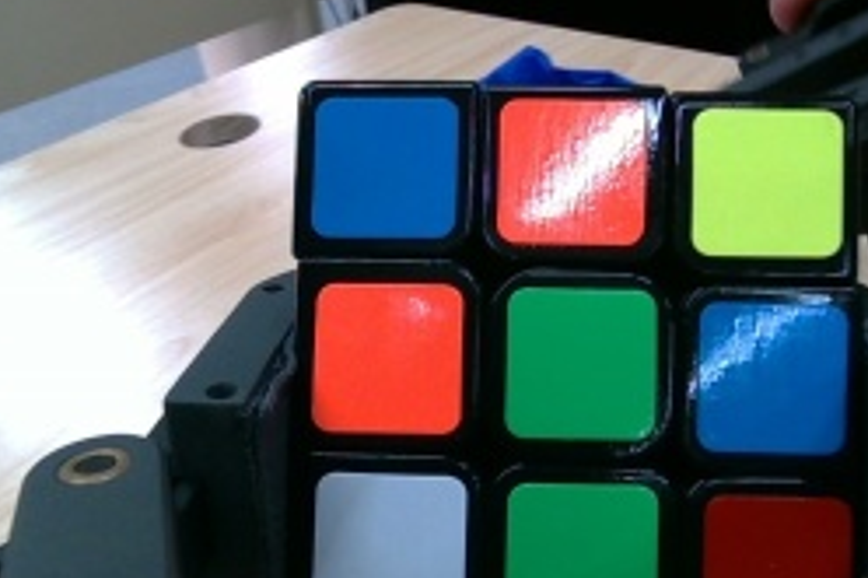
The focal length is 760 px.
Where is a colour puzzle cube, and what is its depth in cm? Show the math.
Position in the image: (575, 439)
Edge pixels: (300, 365), (857, 377)
Span in pixels = sqrt((857 - 300)^2 + (377 - 365)^2) = 557 px
Physical span ≈ 6.0 cm
Depth = focal length * physical span / span in pixels = 760 * 6.0 / 557 = 8.2 cm
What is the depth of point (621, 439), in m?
0.082
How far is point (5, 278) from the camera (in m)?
0.352
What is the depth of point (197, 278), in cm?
33.8
